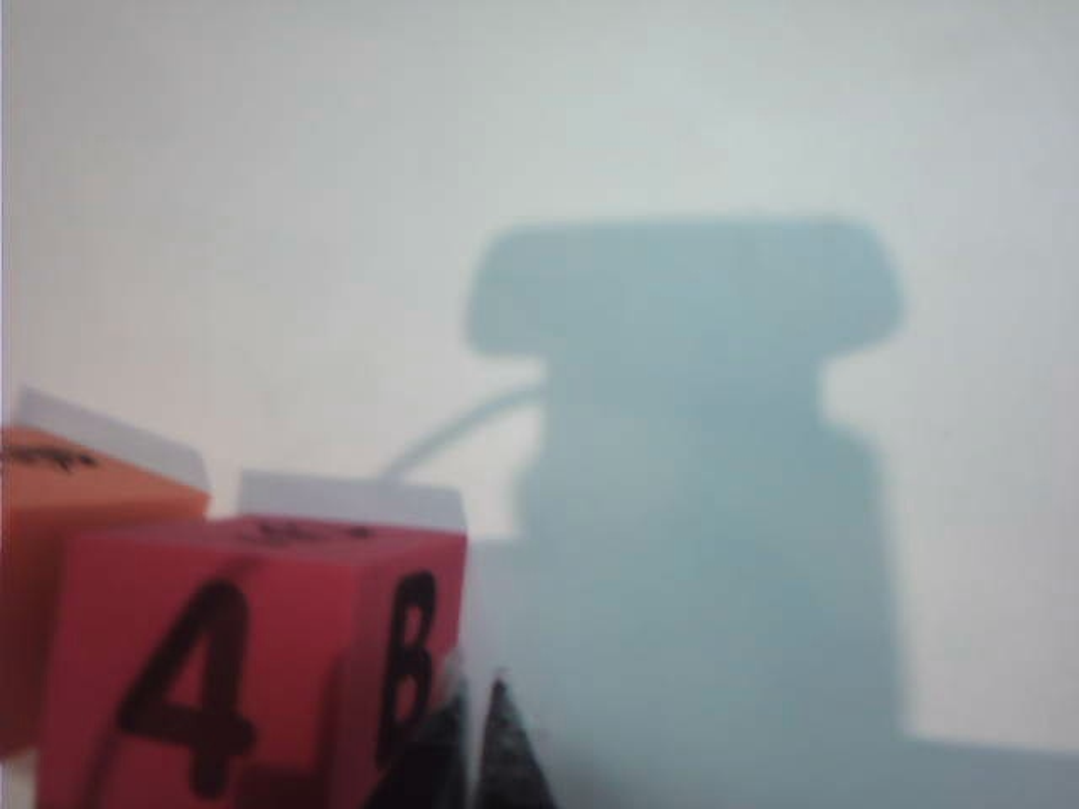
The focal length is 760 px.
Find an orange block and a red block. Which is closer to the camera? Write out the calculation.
Orange block: pixel (64, 487), depth ≈ 14.0 cm
Red block: pixel (248, 661), depth ≈ 10.9 cm
Depths: 10.9 < 14.0
Closer: red block
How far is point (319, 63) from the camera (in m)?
0.173
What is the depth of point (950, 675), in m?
0.134
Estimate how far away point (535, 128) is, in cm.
16.1
